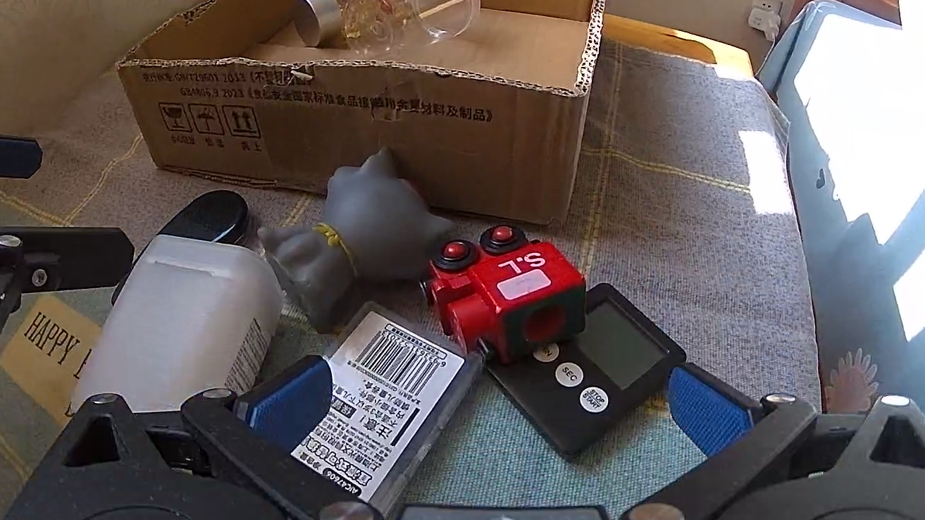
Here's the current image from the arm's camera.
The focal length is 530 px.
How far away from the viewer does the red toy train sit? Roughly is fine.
Its depth is about 0.19m.
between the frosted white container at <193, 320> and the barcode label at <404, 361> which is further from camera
Looks like the barcode label.
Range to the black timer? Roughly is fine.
About 0.19m from the camera.
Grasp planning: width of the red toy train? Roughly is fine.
Best guess: 0.05m.
